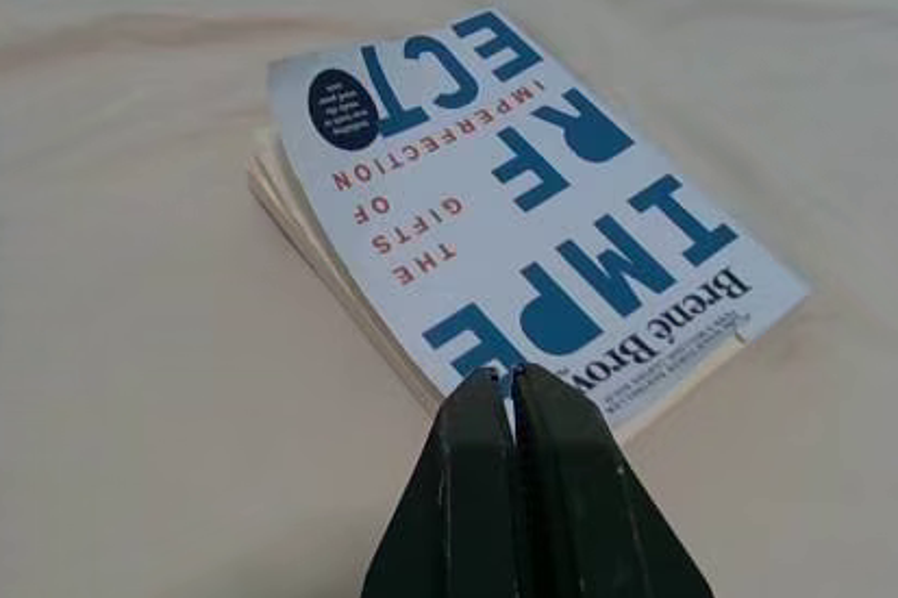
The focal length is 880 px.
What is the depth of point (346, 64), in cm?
36.2
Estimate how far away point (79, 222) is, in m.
0.406
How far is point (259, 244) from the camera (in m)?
0.387
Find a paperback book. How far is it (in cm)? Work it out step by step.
Location: (520, 220)
Endpoints: (302, 56), (679, 398)
Apparent size = sqrt((679 - 302)^2 + (398 - 56)^2) = 509 px
Physical size ≈ 19.5 cm
Depth = focal length * physical size / apparent size = 880 * 19.5 / 509 = 33.7 cm
